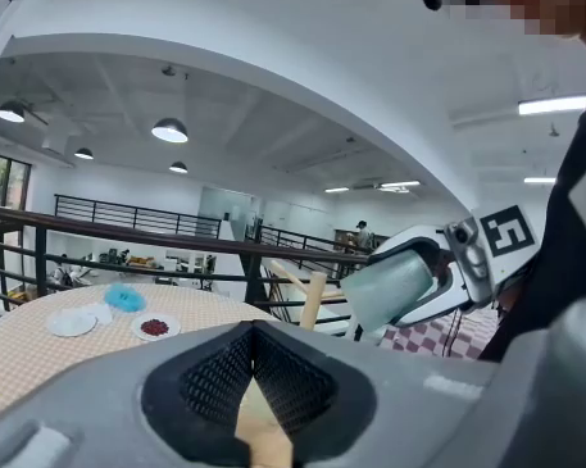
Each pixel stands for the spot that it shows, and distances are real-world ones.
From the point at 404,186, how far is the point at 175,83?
6217 mm

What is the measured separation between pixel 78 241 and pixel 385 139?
27.339 feet

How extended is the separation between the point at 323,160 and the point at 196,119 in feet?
12.158

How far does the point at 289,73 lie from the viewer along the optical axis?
3.751 ft

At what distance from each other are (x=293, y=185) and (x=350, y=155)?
278.7 cm

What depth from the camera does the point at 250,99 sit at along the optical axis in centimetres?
337.7

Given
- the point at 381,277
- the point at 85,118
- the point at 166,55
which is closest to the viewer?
the point at 381,277

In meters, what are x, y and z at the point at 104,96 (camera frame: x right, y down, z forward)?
(-3.943, -3.050, 2.377)

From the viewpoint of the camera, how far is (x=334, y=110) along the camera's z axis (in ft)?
4.823

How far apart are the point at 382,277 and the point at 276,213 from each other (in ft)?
23.055

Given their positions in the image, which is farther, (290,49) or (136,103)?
(136,103)

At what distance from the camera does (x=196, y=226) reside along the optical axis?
620.6 centimetres

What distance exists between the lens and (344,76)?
144.4cm

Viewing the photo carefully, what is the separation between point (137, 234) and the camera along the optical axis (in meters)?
0.844

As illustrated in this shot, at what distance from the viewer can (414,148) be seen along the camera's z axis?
81.81 inches

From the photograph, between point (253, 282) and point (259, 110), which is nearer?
point (253, 282)

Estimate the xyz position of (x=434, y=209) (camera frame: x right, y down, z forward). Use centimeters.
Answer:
(415.6, -66.4, 524.7)

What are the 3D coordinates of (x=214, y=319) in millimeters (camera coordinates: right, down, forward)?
(-281, 327, 650)

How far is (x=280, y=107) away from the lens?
3.618 metres

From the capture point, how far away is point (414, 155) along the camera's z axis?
2.069 meters

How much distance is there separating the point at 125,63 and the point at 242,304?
13.934 feet

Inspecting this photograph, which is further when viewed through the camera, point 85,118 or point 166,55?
point 85,118

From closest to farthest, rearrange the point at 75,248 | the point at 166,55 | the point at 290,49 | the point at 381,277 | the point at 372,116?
the point at 381,277, the point at 166,55, the point at 290,49, the point at 372,116, the point at 75,248
